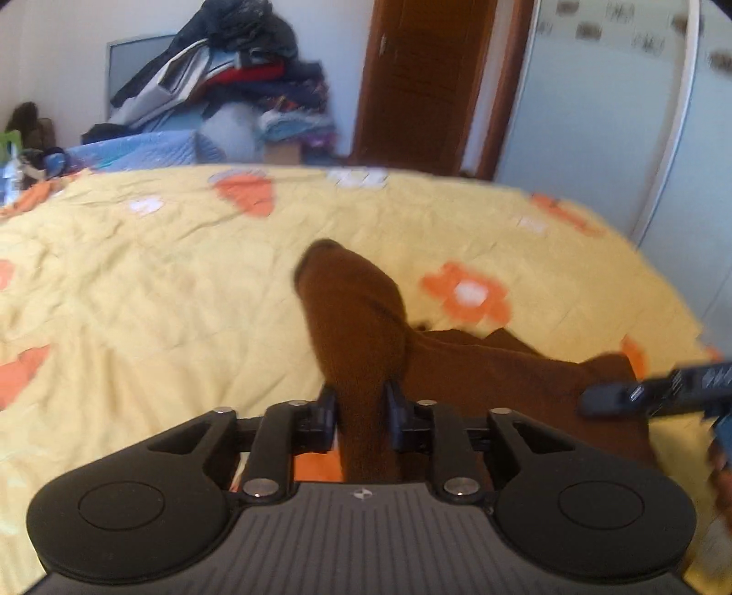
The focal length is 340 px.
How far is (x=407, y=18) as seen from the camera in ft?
5.401

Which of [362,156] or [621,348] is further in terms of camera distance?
[362,156]

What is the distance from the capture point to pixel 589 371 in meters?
0.252

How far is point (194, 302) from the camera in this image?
261 mm

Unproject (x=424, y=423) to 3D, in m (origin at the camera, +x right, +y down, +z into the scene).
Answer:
(0.019, 0.035, 0.101)

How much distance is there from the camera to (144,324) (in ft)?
0.761

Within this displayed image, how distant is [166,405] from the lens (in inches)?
7.45

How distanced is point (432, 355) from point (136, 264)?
285 millimetres

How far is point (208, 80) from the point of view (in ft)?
4.170

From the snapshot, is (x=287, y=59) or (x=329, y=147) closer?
(x=287, y=59)

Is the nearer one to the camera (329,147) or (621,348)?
(621,348)

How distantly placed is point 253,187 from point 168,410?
1.176 ft

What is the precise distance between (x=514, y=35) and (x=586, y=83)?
49.1cm

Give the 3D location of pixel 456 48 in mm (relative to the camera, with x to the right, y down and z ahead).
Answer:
(684, -1892, 1865)

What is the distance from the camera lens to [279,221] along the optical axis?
1.256ft

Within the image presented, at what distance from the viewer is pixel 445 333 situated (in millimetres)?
275

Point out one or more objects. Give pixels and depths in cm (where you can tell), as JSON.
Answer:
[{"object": "small brown knitted garment", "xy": [357, 316]}, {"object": "brown door", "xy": [425, 83], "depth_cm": 198.3}, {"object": "white wardrobe", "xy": [617, 115], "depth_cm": 70.1}, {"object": "yellow bedspread", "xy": [160, 284], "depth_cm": 26.8}]

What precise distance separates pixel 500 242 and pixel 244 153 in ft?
4.998
